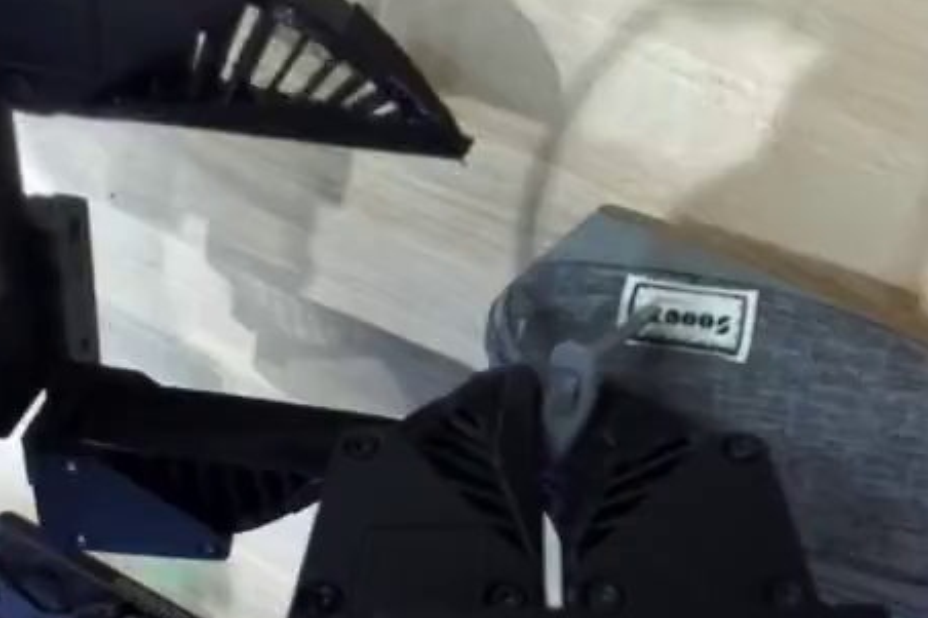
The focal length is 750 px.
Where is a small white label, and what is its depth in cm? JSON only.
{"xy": [705, 319], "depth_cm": 22.0}
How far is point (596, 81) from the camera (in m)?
0.238
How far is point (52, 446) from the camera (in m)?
0.201
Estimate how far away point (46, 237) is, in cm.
19.6
